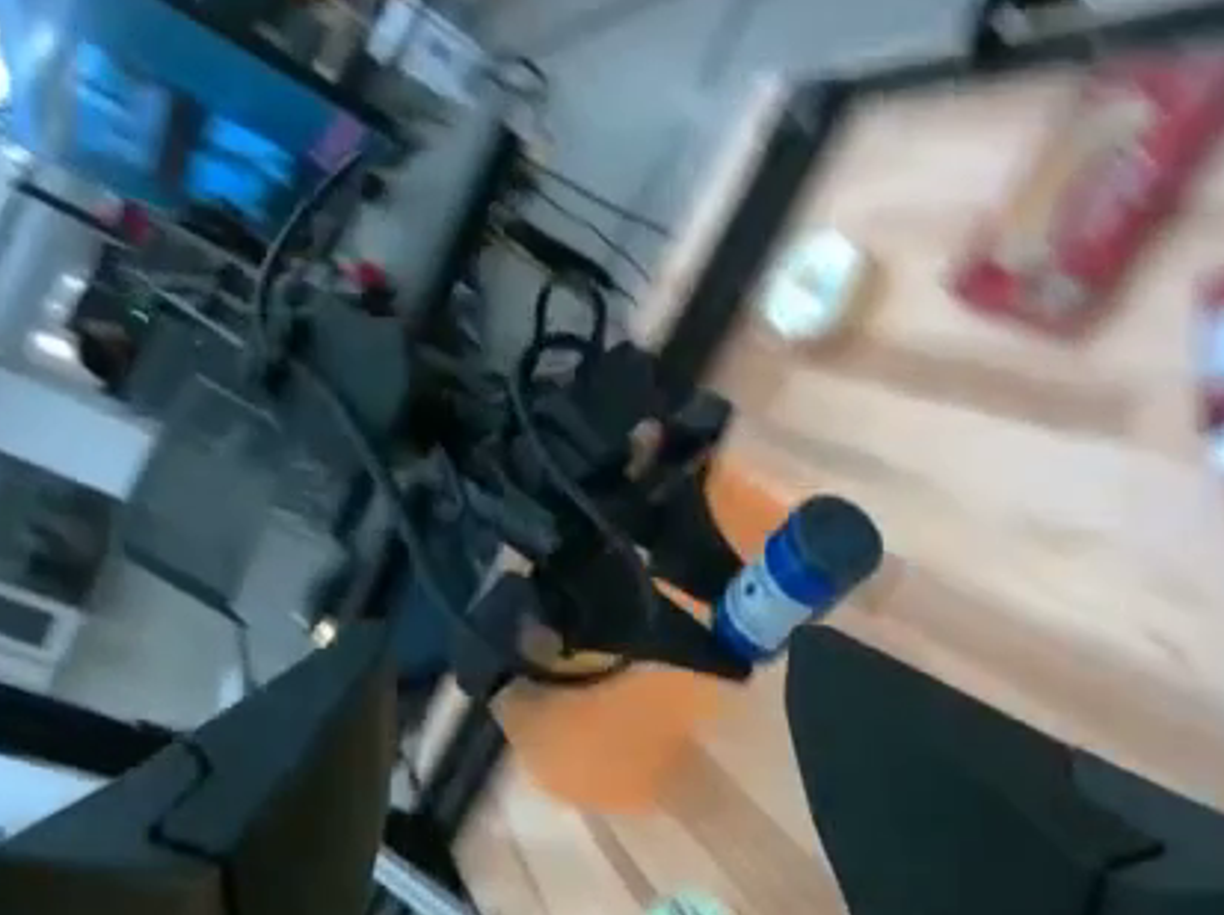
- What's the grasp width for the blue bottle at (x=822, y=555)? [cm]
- 3.0 cm
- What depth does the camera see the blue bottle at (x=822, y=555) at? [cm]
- 33.7 cm
